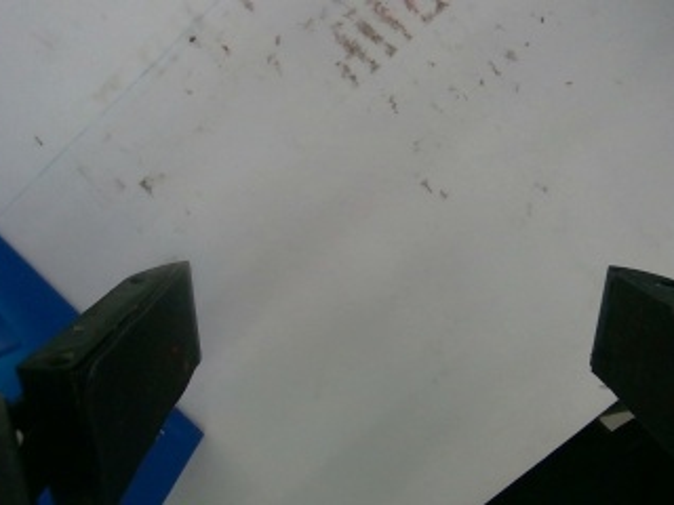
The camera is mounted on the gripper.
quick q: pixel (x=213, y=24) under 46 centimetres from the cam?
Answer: Yes.
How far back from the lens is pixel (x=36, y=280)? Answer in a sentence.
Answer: From the viewpoint of this photo, pixel (x=36, y=280) is 22.4 centimetres away.
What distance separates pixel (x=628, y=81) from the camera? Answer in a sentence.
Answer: Pixel (x=628, y=81) sits 21.8 centimetres from the camera.
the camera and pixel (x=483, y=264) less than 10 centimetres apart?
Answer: No.
